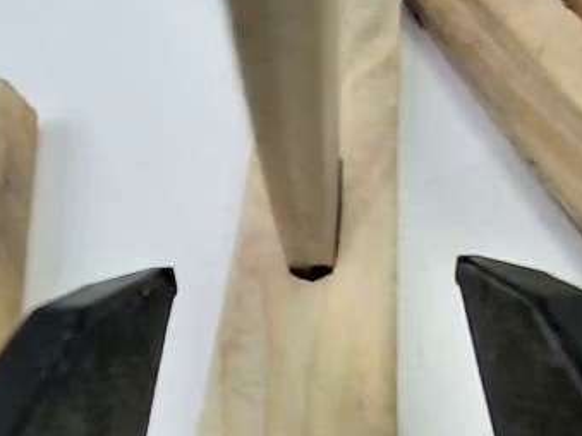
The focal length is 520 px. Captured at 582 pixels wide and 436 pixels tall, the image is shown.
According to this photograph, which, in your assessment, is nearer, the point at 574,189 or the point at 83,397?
the point at 83,397

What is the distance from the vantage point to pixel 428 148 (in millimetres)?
164

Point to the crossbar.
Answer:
[277, 26]

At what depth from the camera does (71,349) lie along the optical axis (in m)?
0.061

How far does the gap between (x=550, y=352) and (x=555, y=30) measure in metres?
0.117

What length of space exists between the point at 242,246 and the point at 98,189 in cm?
6.2

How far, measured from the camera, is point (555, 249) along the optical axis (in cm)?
14.4

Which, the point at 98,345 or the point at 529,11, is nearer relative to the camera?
the point at 98,345

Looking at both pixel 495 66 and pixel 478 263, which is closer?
pixel 478 263

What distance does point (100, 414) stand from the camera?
67 mm

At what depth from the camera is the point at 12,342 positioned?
62mm

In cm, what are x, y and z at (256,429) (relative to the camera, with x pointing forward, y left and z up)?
(10.0, 0.7, -4.2)

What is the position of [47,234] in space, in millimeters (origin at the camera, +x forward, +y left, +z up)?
(152, 72, -5)

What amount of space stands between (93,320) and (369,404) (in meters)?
0.060

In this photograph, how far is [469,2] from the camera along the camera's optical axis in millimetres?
165

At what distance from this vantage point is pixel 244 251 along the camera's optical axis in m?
0.122

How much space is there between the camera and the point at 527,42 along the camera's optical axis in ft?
0.483
